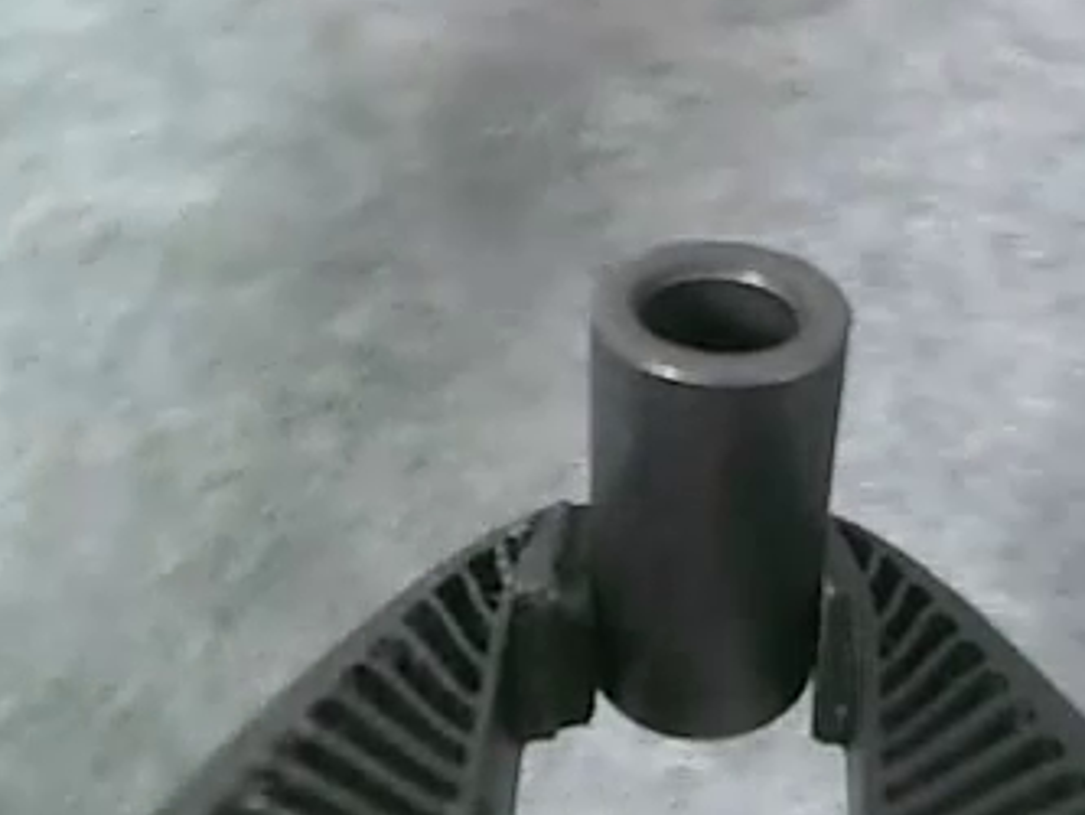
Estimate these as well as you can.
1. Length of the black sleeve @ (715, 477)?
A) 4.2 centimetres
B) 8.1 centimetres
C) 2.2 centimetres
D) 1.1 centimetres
A
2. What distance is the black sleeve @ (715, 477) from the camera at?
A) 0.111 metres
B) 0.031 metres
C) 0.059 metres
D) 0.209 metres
A
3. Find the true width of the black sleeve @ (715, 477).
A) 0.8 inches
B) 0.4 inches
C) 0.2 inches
A
